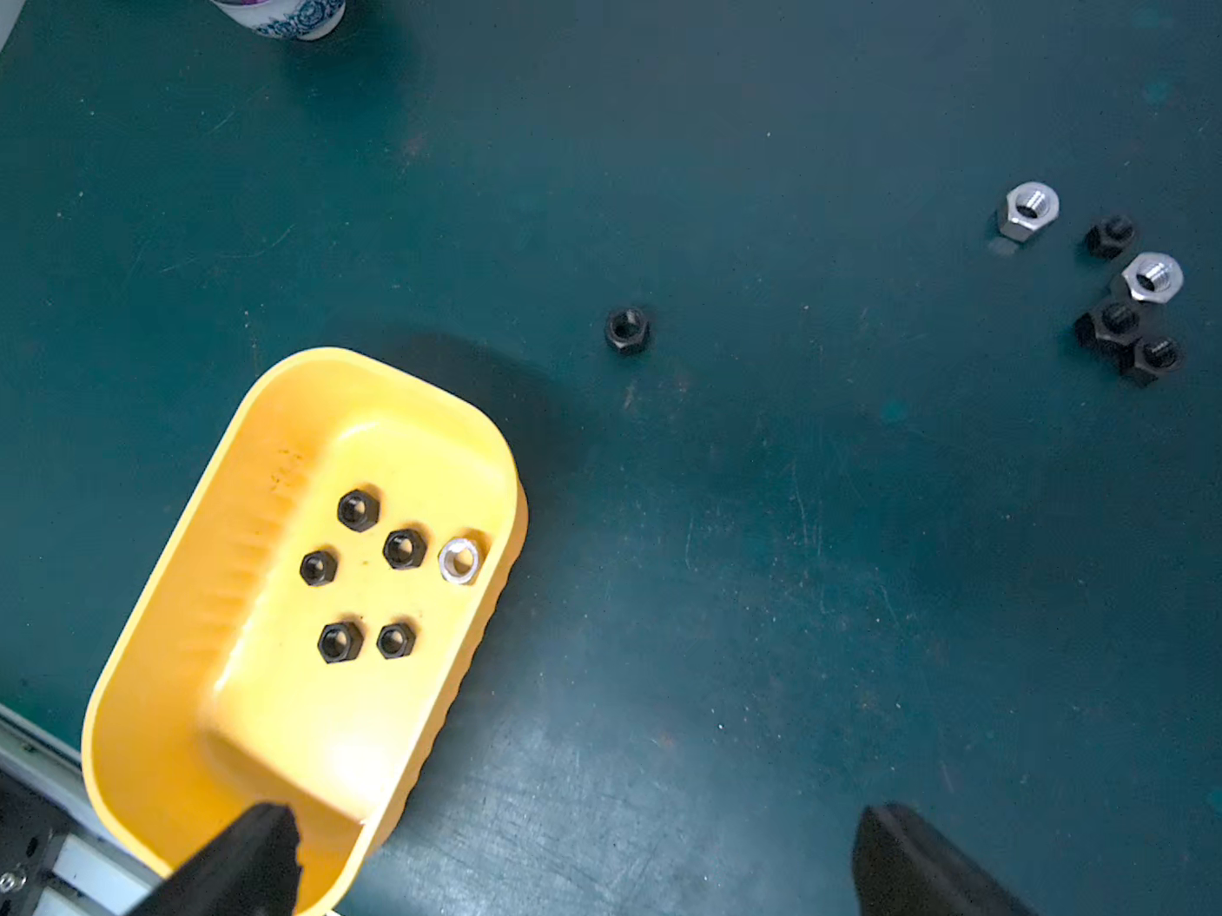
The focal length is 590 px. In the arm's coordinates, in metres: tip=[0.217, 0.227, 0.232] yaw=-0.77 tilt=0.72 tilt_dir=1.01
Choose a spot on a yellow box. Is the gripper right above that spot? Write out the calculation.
Yellow box: pixel (273, 721)
Where the gripper would land: (634, 721)
Error right in the image ≈ -0.208 m
Error up in the image ≈ -0.005 m
Image right, in the arm's axes = (cos(yaw), sin(yaw)) = (cos(-0.77), sin(-0.77)) = (0.718, -0.696)
Image up, in the arm's axes = (-sin(yaw), cos(yaw)) = (0.696, 0.718)
Move = error right × image right + error up × image up = -0.208 × (0.718, -0.696) + (-0.005) × (0.696, 0.718) = (-0.153, 0.141) m
Target = tip + move = (0.217, 0.227) + (-0.153, 0.141) = (0.064, 0.368) m
Length of the move = √((-0.153)² + 0.141²) = 0.208 m
Lined up (within 0.02 m)? 0.208 ≥ 0.02, so no
